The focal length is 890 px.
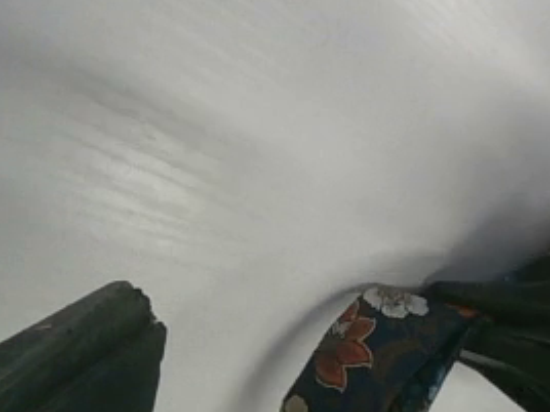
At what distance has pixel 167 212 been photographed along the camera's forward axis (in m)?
0.24

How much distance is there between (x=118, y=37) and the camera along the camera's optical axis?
0.676ft

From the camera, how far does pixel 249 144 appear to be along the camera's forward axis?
243 mm

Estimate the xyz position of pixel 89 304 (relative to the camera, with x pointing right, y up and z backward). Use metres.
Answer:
(-0.026, -0.014, -0.134)

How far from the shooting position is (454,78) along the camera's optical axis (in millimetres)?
275

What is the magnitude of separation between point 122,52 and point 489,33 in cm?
12.3

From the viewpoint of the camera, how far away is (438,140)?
285 millimetres

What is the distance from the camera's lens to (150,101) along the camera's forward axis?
0.22 metres

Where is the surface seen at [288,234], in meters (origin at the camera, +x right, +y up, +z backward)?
(0.005, -0.008, -0.267)

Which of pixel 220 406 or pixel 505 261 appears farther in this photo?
pixel 505 261

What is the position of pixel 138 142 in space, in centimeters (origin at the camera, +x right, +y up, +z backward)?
(-3.2, 1.5, -22.3)

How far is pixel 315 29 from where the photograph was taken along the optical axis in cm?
23.6

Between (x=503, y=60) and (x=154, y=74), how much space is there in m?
0.12

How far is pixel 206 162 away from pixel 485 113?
10.6 centimetres

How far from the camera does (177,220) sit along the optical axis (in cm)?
24.1

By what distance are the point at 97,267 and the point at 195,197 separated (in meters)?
0.03

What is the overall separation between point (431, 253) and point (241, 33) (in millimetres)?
125

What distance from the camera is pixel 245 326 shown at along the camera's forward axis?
27.6 centimetres

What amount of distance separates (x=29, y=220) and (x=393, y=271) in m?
0.13
